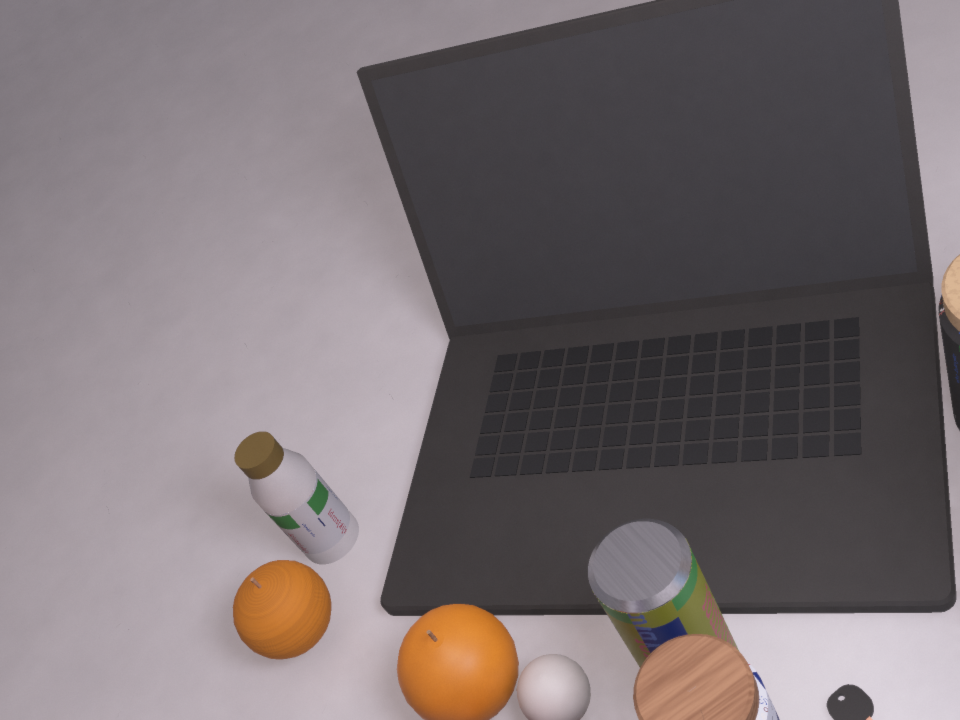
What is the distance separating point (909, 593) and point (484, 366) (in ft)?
1.17

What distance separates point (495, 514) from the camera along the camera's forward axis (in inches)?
30.60

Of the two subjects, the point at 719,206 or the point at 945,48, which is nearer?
the point at 719,206

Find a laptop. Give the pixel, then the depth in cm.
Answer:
(674, 309), 83.4 cm

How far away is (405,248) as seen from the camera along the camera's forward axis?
1.02m

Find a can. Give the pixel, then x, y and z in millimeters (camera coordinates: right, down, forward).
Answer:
(653, 587), at (84, 110, 555)

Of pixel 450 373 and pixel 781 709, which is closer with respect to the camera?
pixel 781 709

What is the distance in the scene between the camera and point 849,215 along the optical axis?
2.483 feet

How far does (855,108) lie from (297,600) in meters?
0.47

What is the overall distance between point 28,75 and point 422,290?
911 millimetres

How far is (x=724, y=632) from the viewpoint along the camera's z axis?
24.01 inches

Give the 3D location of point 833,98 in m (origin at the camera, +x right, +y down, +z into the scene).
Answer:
(0.222, -0.164, 0.720)

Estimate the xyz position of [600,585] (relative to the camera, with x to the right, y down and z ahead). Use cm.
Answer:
(5.9, 11.1, 56.7)

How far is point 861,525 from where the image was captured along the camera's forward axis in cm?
67.0

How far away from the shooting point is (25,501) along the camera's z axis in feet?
3.27

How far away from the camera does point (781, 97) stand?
2.394ft

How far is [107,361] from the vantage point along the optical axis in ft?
3.56

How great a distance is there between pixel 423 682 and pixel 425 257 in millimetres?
342

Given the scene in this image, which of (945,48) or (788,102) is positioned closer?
(788,102)
